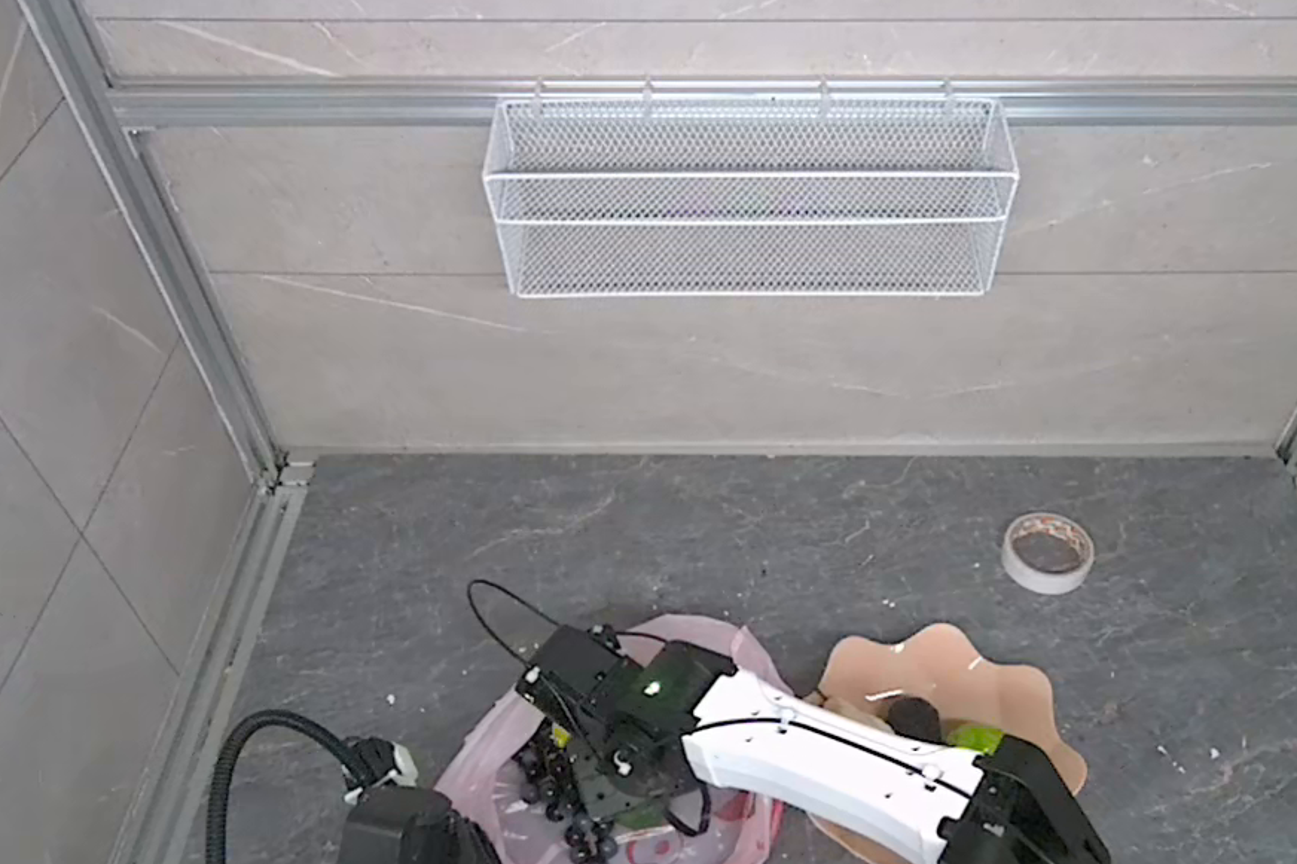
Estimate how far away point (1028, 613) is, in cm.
109.5
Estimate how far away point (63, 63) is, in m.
0.880
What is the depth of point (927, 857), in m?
0.595
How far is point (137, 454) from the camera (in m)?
1.013
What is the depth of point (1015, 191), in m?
0.867
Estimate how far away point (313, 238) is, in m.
1.052
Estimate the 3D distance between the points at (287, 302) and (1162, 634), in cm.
94.3
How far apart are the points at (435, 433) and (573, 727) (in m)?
0.584
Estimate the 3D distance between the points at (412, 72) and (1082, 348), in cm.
71.3
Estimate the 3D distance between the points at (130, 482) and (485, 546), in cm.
33.6
